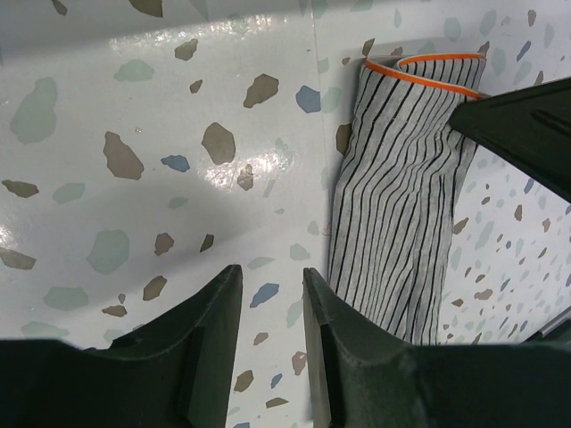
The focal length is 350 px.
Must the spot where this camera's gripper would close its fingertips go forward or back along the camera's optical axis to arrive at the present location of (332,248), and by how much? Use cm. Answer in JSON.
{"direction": "forward", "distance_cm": 6.1}

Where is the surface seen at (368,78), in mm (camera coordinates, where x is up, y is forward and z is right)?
(68, 170, 38)

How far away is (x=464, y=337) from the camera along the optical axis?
1.109 feet

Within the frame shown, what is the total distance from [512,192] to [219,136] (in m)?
0.258

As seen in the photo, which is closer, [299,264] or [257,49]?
[257,49]

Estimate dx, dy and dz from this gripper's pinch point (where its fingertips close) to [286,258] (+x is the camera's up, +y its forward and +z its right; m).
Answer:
(0.001, 0.048, 0.006)

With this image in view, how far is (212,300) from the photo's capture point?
100 millimetres

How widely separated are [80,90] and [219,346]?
0.337 ft

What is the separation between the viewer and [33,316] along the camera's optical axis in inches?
5.56

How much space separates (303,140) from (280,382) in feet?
0.516

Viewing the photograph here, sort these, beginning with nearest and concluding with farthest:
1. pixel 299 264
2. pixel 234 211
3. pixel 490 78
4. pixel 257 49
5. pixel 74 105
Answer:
1. pixel 74 105
2. pixel 257 49
3. pixel 234 211
4. pixel 299 264
5. pixel 490 78

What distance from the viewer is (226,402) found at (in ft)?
0.353

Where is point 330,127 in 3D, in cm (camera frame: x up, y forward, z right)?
(4.7, 18.1, 2.0)

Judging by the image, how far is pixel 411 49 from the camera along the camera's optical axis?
189 mm

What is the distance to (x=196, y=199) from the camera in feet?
0.521

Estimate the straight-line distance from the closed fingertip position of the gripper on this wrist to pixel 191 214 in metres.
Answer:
0.047

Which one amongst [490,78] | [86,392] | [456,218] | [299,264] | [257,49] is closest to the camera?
[86,392]

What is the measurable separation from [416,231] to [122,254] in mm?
177

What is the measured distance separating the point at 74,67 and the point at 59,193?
47mm

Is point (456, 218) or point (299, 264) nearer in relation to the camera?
point (299, 264)

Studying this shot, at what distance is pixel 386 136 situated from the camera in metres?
0.182

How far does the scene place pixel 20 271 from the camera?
0.134 meters

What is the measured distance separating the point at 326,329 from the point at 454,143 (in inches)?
6.26

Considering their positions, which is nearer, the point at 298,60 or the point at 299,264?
the point at 298,60

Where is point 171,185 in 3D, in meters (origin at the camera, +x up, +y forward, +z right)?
(0.014, 0.151, -0.052)

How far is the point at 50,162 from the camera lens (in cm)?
12.7

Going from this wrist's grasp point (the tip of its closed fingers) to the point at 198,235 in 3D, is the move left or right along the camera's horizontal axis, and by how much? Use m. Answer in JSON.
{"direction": "left", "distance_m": 0.036}
